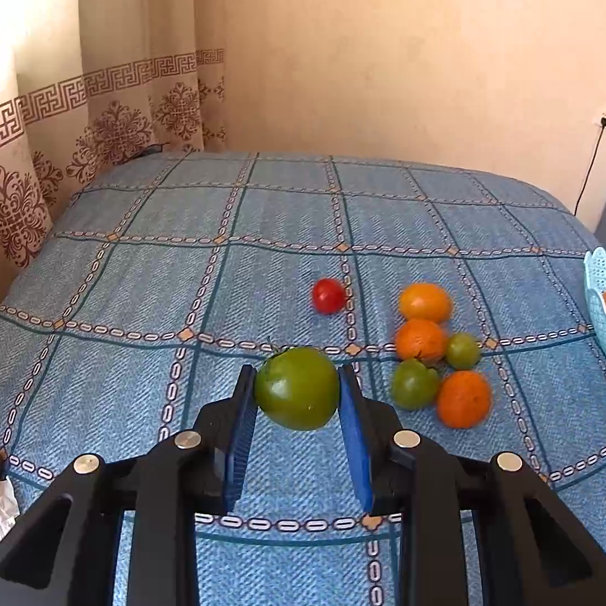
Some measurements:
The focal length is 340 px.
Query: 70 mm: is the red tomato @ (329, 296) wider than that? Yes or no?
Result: No
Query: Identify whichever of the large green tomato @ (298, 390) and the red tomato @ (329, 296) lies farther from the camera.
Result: red tomato
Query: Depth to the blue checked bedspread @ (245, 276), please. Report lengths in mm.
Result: 305
